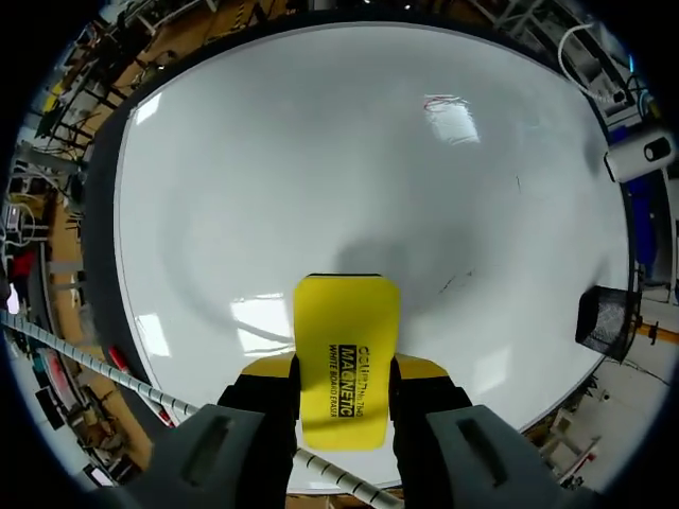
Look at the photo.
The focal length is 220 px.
the yellow eraser at column 347, row 339 range from camera - 9 cm
distance from camera to pixel column 353, row 292 - 9 cm
nearer item, pixel column 389, row 336 vs pixel column 441, row 274 - pixel column 389, row 336
further back: pixel column 260, row 366 or pixel column 535, row 257 - pixel column 535, row 257
depth of pixel column 206, row 360 - 17 cm
viewer distance to pixel column 427, row 180 - 16 cm
real distance pixel column 535, row 257 to the yellow eraser at column 347, row 339 - 21 cm
pixel column 441, row 274 / pixel column 427, row 180 distance - 7 cm
